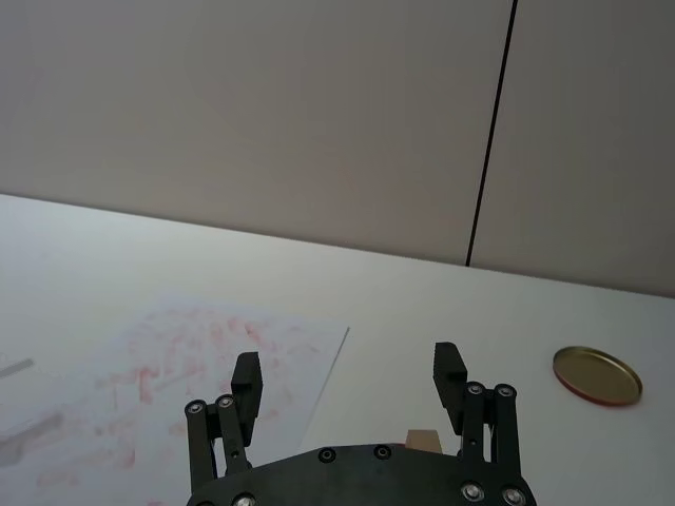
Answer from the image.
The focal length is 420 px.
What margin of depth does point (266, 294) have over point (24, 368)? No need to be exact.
Roughly 11 cm.
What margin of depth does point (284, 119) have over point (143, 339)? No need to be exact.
Roughly 11 cm.
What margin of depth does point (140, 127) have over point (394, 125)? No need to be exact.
Roughly 8 cm.
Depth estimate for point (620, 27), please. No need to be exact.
Roughly 36 cm.
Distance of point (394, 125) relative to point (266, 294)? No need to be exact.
Roughly 23 cm.
